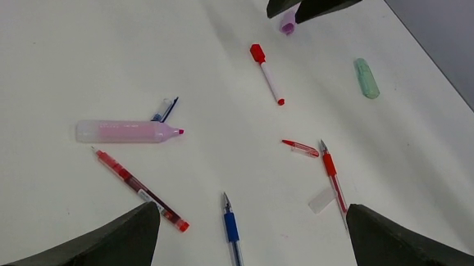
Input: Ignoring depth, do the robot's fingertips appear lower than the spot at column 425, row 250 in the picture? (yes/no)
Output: No.
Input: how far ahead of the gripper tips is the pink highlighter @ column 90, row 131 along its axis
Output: I'd say 15.1 centimetres.
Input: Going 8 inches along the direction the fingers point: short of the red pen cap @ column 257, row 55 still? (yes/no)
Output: yes
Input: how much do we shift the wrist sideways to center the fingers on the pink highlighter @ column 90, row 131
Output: For the pink highlighter @ column 90, row 131: 16.6 centimetres left.
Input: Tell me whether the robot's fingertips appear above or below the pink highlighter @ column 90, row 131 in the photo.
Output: The robot's fingertips appear below the pink highlighter @ column 90, row 131 in the photo.
